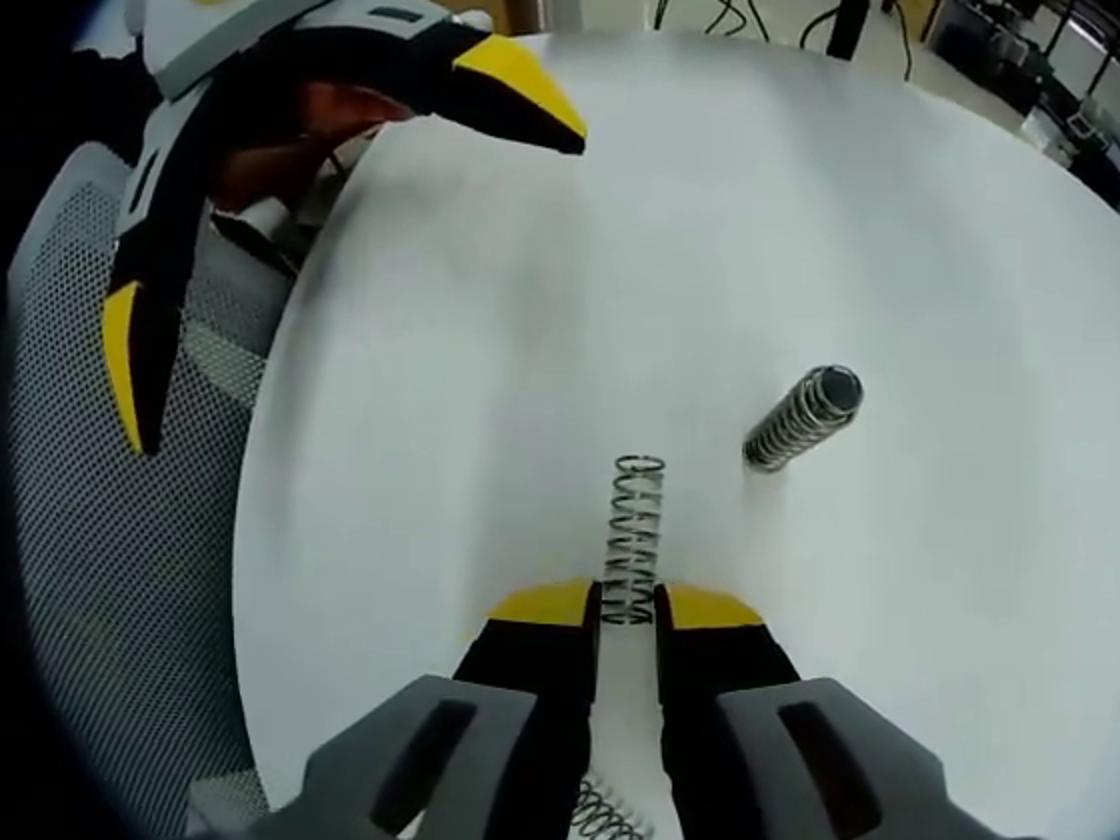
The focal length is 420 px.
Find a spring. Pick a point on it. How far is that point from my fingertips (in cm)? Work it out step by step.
Where the fingertips would meet: pixel (630, 593), depth ≈ 12.5 cm
Spring: pixel (639, 473), depth ≈ 12.8 cm
Forward = object depth − fingertip depth = 12.8 − 12.5 = 0.3 cm
Right of the fingertips ≈ 0.2 cm
Down from the fingertips ≈ -3.9 cm
Straight-line distance = √(forward² + right² + down²) = √(0.3² + 0.2² + (-3.9)²) = 3.9 cm
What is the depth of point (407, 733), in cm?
4.2
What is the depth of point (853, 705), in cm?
4.6
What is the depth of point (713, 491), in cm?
13.3
